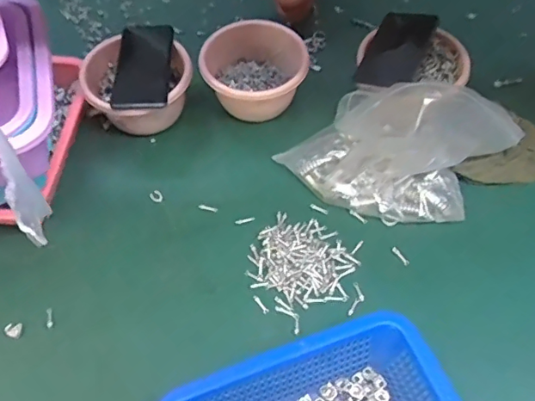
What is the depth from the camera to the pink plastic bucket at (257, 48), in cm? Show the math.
Edge pixels: (198, 66), (309, 66)
Actual size parallel to the image plane ≈ 16.2 cm
Size in the image = 309 - 198 = 111 px
Focal length ≈ 520 px
Distance = focal length × actual size / size in the image = 520 × 16.2 / 111 = 75.9 cm
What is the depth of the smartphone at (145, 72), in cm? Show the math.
Edge pixels: (147, 25), (138, 109)
Actual size parallel to the image plane ≈ 11.4 cm
Size in the image = √((147 - 138)² + (109 - 25)²) = 84 px
Distance = focal length × actual size / size in the image = 520 × 11.4 / 84 = 70.6 cm
